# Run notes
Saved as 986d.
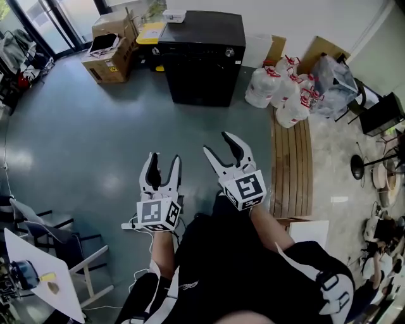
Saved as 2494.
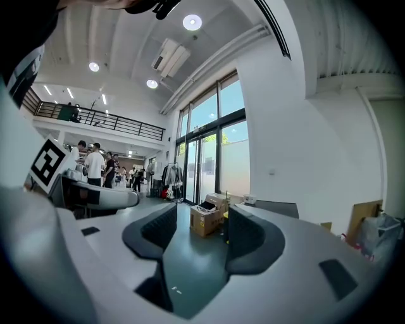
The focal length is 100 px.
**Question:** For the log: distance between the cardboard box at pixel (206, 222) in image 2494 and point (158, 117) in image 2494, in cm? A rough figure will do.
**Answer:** 530

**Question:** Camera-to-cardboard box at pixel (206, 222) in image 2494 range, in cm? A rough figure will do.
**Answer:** 142

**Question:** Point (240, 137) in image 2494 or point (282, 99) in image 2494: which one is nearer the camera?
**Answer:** point (282, 99) in image 2494

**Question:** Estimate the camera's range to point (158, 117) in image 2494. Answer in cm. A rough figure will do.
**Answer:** 475

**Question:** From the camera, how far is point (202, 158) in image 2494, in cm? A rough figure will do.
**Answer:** 301

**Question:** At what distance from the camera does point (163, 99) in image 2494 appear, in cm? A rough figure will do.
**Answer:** 482

